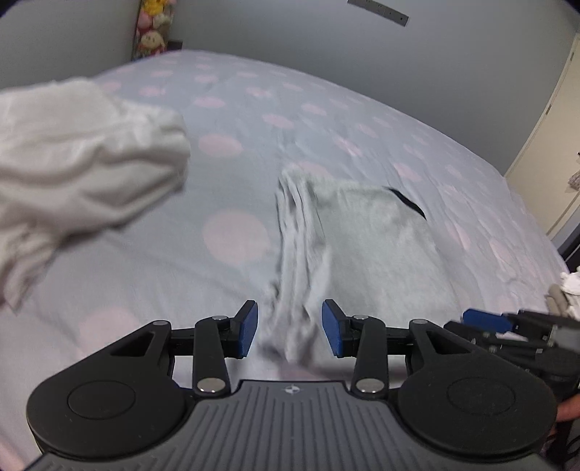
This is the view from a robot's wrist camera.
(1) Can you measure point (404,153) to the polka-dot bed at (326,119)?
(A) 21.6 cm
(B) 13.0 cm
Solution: A
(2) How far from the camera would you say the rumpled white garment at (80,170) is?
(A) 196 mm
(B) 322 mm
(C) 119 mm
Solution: A
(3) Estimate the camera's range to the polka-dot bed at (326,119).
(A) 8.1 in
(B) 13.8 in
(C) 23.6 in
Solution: C
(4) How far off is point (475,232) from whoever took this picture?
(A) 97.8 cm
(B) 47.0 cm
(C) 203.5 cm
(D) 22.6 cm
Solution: B
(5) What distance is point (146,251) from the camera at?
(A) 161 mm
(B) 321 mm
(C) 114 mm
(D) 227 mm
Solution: D
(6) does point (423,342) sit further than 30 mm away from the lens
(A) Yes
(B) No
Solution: A
